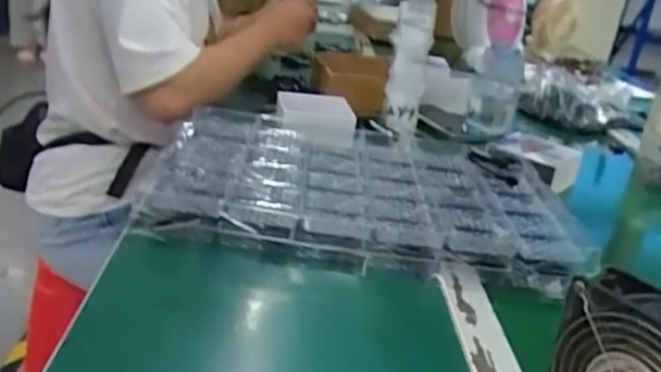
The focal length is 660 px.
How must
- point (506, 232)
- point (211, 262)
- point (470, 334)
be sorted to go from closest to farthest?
point (470, 334) → point (211, 262) → point (506, 232)

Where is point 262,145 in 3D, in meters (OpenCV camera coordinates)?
(-0.085, -0.051, 0.835)

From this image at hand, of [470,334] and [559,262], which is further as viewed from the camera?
[559,262]

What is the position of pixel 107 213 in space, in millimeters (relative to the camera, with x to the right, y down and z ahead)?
(-352, 44, 1047)

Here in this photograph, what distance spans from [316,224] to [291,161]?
6.37 inches

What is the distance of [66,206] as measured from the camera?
1080 millimetres

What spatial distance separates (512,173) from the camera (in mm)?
866

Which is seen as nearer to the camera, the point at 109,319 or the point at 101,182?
the point at 109,319

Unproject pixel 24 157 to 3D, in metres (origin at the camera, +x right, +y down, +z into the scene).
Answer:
(-0.555, -0.052, 1.204)

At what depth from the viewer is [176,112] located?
3.201 ft

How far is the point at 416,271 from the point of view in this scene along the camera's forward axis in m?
0.626

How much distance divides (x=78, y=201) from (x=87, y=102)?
6.43 inches

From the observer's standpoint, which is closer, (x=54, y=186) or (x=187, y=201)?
(x=187, y=201)

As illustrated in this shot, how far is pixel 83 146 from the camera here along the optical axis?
1067mm

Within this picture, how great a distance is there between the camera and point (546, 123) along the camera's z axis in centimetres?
130.7

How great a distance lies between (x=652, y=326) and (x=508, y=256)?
0.232 meters

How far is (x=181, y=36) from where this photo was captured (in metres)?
0.986

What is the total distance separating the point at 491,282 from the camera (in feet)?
2.069

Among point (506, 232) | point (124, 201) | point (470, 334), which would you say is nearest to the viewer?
point (470, 334)

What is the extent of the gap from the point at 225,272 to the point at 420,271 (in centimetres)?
18.3

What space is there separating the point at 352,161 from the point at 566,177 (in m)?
0.344

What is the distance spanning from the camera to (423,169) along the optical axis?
847 mm

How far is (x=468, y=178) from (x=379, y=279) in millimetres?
261
